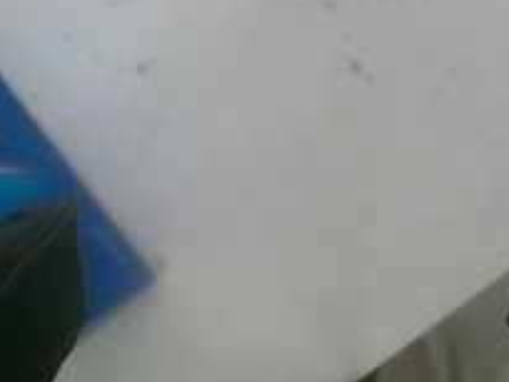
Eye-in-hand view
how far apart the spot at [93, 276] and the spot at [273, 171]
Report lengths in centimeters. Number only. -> 13.3
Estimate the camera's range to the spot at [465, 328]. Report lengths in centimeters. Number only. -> 47.4
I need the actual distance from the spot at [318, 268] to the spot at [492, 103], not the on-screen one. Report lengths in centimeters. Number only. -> 15.1
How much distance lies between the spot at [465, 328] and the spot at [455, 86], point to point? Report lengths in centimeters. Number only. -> 23.5
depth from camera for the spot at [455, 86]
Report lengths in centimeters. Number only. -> 34.3
